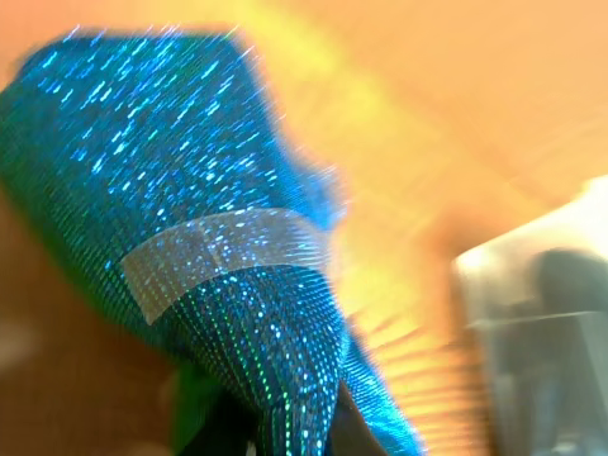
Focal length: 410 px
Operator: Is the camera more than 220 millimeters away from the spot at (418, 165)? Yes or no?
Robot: Yes.
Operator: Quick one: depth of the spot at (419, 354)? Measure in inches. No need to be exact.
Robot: 12
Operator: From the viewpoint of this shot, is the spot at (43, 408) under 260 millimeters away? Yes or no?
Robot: Yes.
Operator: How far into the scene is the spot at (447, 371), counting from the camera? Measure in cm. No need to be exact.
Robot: 32
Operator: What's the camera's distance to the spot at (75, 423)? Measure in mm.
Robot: 166
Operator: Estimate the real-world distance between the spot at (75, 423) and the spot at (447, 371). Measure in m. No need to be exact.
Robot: 0.26
